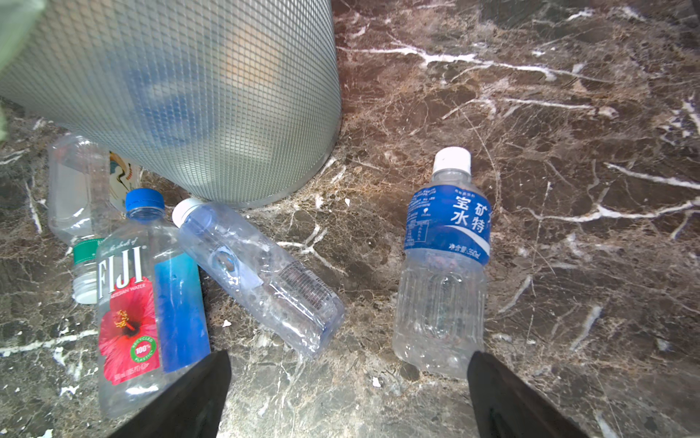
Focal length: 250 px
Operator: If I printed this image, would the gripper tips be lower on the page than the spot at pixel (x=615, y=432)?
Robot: no
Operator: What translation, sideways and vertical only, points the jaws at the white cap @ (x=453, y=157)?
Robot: right 0.092 m, then up 0.043 m
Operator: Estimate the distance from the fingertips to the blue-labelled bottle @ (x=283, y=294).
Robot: 0.103 m
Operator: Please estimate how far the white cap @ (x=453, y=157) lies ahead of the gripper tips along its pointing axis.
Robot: 0.146 m
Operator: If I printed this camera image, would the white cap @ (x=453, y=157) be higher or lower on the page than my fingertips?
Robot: higher
